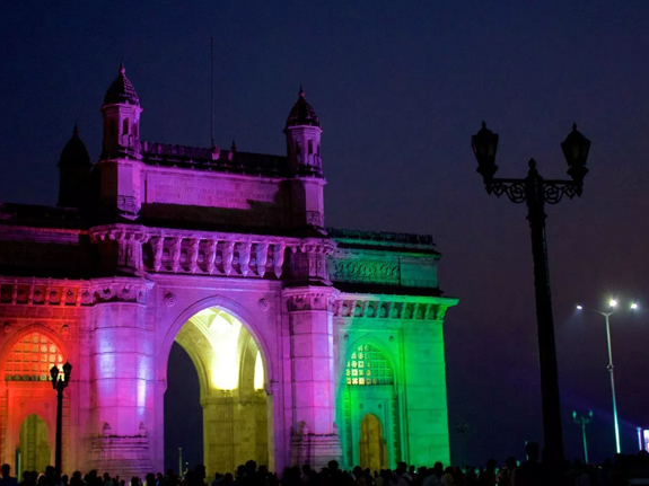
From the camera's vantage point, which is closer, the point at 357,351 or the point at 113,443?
the point at 113,443

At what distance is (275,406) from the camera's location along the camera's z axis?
3700 cm

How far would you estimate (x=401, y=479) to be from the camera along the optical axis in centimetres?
1900

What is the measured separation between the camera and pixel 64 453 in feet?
114

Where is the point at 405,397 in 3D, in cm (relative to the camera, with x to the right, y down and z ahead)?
(292, 557, 4035)

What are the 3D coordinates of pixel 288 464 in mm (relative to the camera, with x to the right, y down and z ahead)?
(-1177, 7208, 36387)

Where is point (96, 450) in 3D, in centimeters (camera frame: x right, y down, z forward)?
(-683, 622, 3325)

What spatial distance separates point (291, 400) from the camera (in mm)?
36891

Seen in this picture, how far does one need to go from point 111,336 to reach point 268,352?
18.9ft

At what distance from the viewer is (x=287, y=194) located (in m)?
38.6

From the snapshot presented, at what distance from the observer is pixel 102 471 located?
33.0 metres

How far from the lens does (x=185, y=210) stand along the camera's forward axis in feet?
121

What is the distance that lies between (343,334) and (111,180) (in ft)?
33.0

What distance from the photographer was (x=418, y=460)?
40238 mm

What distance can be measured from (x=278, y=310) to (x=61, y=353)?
24.2ft

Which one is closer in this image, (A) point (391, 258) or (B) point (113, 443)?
(B) point (113, 443)

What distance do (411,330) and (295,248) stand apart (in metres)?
6.17

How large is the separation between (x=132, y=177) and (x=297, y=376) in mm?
8432

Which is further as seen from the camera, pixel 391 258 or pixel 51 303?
pixel 391 258

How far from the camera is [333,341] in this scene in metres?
39.1

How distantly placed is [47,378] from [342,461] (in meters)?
10.2
